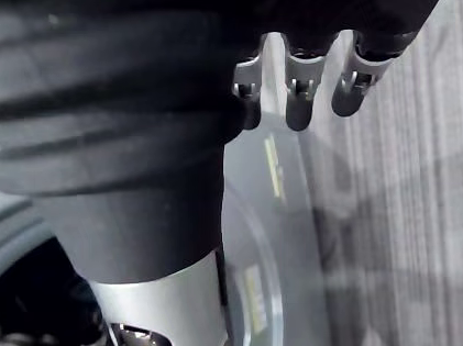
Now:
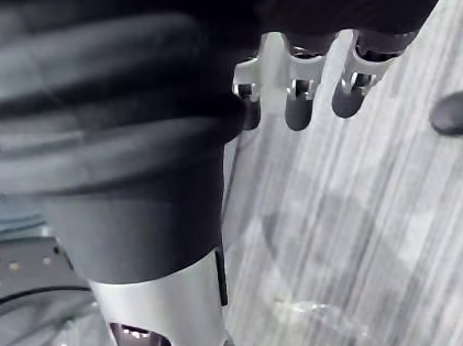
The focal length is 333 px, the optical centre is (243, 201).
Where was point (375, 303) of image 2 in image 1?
out of view
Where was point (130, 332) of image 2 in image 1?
on the gripper
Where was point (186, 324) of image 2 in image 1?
on the gripper
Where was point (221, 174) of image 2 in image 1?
on the gripper
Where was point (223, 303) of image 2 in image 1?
on the gripper
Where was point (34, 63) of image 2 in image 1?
on the gripper
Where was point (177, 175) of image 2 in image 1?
on the gripper
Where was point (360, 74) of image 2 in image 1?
on the gripper
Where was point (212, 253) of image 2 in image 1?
on the gripper
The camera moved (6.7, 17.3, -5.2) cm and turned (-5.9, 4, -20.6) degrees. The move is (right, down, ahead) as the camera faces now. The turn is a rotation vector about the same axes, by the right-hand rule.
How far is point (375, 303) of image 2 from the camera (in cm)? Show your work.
Same point in image 1: out of view, so can't triangulate
Depth ≈ 59.2 cm
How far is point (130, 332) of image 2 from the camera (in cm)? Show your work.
Same point in image 1: it moves with the camera, so can't triangulate
Depth ≈ 6.1 cm
